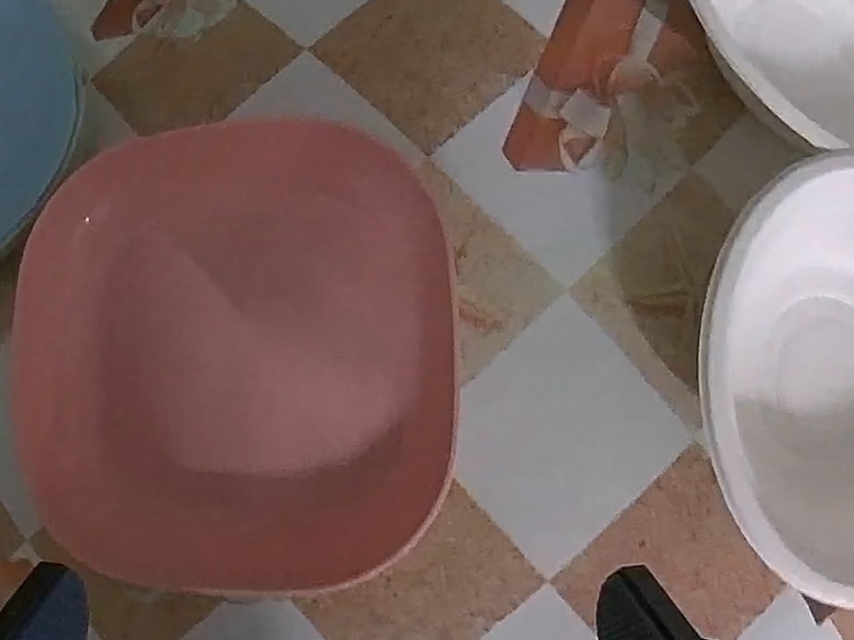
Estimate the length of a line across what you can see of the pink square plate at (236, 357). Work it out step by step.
True size ≈ 14.1 cm
Edge pixels: (227, 121), (240, 597)
Apparent size = √((240 − 227)² + (597 − 121)²) = 476 px
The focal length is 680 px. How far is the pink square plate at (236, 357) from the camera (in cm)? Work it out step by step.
Distance from the camera = focal length × true size ÷ apparent size = 680 × 14.1 ÷ 476 = 20.1 cm
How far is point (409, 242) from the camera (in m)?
0.201
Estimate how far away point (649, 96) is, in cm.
20.1
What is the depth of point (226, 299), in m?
0.218
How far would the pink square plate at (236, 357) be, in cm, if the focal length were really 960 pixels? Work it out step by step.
Distance from the camera = focal length × true size ÷ apparent size = 960 × 14.1 ÷ 476 = 28.4 cm
